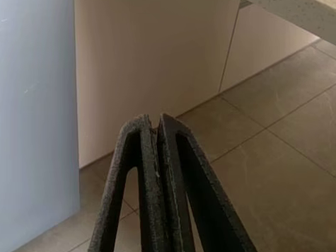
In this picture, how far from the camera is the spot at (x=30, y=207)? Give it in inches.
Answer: The spot at (x=30, y=207) sits about 43.5 in away.
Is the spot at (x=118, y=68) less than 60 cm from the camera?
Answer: no
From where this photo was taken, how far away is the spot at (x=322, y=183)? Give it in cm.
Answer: 152.5 cm.
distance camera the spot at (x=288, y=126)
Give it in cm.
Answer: 170.3 cm from the camera.
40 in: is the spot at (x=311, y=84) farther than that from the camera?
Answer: yes
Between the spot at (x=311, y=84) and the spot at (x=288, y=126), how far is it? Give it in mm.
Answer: That's roughly 294 mm.
